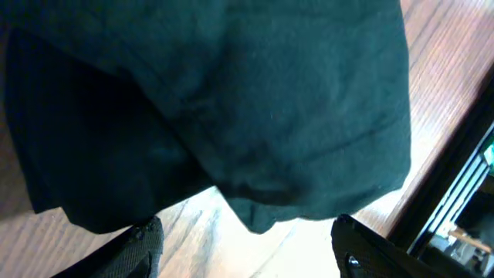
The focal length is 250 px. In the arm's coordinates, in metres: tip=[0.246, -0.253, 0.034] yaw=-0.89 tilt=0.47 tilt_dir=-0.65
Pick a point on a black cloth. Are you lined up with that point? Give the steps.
Black cloth: at (270, 77)
Where the gripper would land: (231, 207)
Error right in the image ≈ 0.003 m
Error up in the image ≈ 0.057 m
Image right, in the arm's axes = (cos(yaw), sin(yaw)) = (cos(-0.89), sin(-0.89)) = (0.629, -0.777)
Image up, in the arm's axes = (-sin(yaw), cos(yaw)) = (0.777, 0.629)
Move = error right × image right + error up × image up = 0.003 × (0.629, -0.777) + 0.057 × (0.777, 0.629) = (0.046, 0.034) m
Target = tip + move = (0.246, -0.253) + (0.046, 0.034) = (0.292, -0.219) m
Distance to move = √(0.046² + 0.034²) = 0.057 m
Lined up (within 0.02 m)? 0.057 ≥ 0.02, so no
